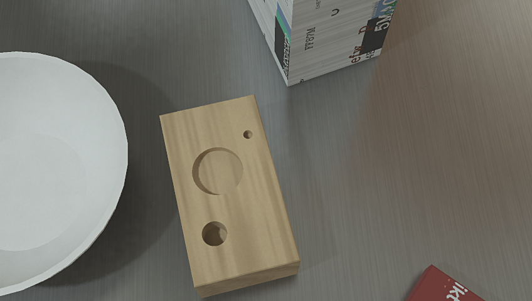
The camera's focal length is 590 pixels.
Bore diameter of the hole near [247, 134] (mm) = 4
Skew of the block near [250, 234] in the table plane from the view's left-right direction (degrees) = 76
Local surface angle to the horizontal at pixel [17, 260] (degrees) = 38
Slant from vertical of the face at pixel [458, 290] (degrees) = 90
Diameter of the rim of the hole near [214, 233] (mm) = 11
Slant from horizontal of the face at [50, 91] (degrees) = 55
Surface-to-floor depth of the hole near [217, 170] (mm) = 4
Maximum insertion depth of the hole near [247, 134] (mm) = 3
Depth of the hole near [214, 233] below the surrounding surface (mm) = 11
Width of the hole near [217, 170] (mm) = 23
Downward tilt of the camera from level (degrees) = 67
